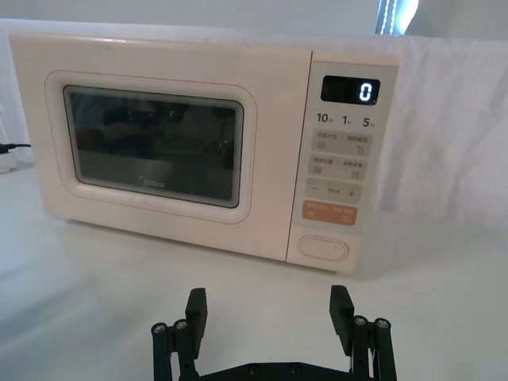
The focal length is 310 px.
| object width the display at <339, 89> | 2.3cm. |
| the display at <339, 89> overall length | 5.3cm. |
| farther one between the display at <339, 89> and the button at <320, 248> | The button. |
